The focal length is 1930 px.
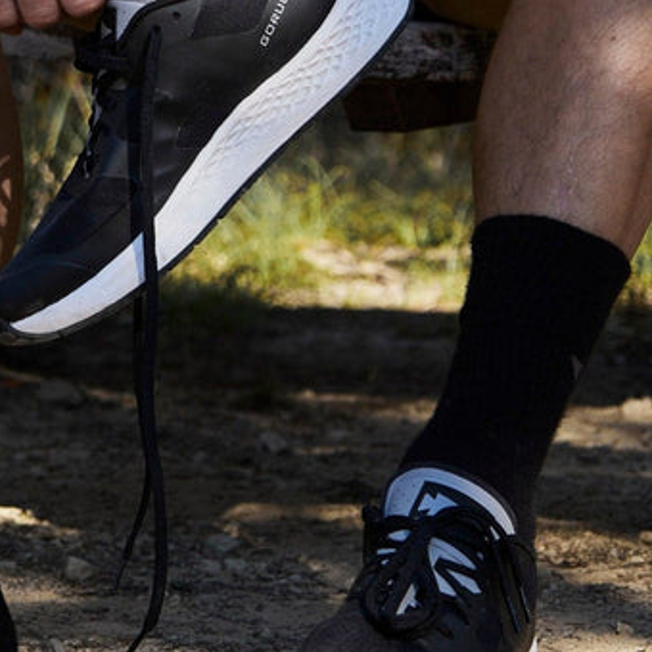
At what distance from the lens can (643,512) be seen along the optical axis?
8.40 feet

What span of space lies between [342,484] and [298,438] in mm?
318

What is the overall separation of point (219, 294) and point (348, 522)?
142 centimetres

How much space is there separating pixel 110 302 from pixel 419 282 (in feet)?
8.89

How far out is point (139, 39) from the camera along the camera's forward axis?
5.49 feet

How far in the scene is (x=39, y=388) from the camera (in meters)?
3.31

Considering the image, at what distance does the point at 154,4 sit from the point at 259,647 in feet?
2.19

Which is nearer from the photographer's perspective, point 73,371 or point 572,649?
point 572,649

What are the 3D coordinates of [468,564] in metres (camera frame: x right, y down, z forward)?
(0.12, 0.20, 1.65)

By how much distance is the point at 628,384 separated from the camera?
136 inches

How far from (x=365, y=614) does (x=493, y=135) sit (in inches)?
17.6

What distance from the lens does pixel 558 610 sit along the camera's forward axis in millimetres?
2100

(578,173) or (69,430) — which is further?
(69,430)

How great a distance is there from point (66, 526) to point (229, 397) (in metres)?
0.85

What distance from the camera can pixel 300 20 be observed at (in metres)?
1.72

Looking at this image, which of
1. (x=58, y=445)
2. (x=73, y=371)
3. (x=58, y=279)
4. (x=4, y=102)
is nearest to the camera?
(x=58, y=279)

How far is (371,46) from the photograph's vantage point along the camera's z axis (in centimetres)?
176

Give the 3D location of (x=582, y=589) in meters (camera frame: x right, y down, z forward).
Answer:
(0.28, 0.29, 2.18)

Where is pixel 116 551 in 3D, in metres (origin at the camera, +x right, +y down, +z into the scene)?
(-0.25, 0.27, 2.35)

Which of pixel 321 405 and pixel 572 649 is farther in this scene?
pixel 321 405

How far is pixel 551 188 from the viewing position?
170 cm

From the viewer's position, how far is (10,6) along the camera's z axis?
1.72 meters

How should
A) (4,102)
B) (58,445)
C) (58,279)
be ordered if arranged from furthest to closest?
(58,445) > (4,102) > (58,279)
